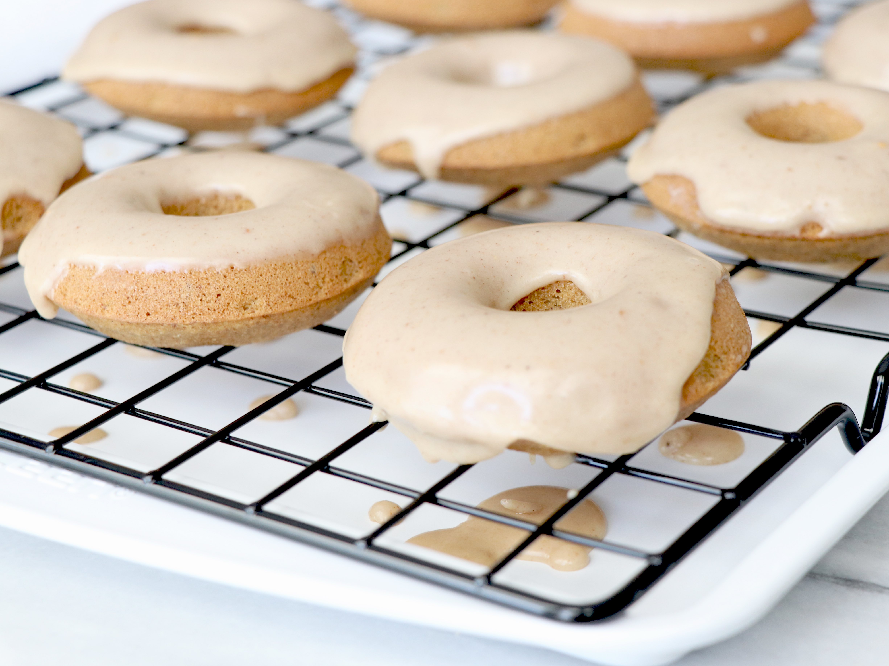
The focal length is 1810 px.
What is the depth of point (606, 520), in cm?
36.4
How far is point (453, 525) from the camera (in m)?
0.364
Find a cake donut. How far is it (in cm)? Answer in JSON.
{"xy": [546, 340], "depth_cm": 34.3}
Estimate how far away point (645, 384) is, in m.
0.342
